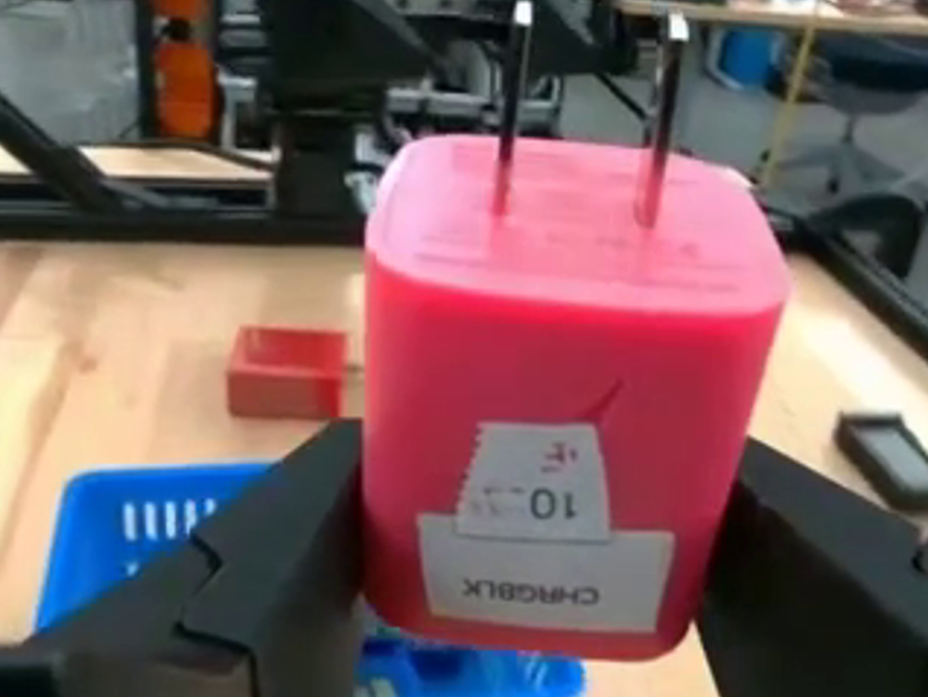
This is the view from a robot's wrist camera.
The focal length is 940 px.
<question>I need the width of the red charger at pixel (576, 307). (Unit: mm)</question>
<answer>roughly 30 mm</answer>
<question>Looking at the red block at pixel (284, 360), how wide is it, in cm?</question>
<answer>roughly 5.3 cm</answer>
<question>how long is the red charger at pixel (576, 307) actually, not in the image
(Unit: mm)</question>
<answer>roughly 46 mm</answer>
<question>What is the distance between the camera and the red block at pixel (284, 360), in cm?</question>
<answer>roughly 44.8 cm</answer>
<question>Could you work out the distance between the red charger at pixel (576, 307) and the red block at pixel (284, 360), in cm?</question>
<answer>roughly 38.9 cm</answer>
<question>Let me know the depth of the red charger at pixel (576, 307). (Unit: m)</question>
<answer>roughly 0.069 m</answer>
